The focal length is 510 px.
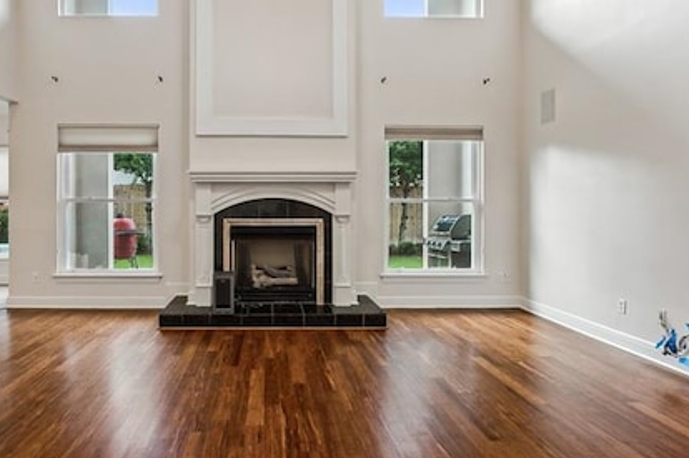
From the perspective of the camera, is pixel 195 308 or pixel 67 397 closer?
pixel 67 397

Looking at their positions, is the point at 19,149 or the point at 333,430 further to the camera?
the point at 19,149

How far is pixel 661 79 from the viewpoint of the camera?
4126mm

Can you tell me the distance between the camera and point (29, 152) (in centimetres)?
533

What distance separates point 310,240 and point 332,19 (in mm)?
2435

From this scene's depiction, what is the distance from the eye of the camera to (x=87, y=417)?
8.62ft

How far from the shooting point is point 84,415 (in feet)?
8.69

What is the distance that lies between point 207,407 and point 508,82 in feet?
16.5

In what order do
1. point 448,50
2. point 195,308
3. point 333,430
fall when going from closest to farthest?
1. point 333,430
2. point 195,308
3. point 448,50

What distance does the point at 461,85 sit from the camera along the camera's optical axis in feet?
20.0

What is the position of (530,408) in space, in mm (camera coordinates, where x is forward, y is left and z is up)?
(3103, -1028, -1017)

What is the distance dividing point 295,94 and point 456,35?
202cm

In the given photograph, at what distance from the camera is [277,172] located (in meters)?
5.34

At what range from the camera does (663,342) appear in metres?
4.01

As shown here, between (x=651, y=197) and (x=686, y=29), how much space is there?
1.21 m

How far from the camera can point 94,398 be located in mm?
2892

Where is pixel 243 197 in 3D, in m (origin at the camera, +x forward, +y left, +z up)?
(5.35, 1.09, 0.34)

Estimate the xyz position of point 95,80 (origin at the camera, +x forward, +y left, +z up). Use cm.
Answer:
(544, 284, 169)

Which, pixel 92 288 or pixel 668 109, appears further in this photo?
pixel 92 288

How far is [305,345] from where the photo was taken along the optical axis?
14.2ft

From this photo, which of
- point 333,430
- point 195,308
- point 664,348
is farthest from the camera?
point 195,308

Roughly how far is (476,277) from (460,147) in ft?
5.02

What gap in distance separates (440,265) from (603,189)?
198 cm
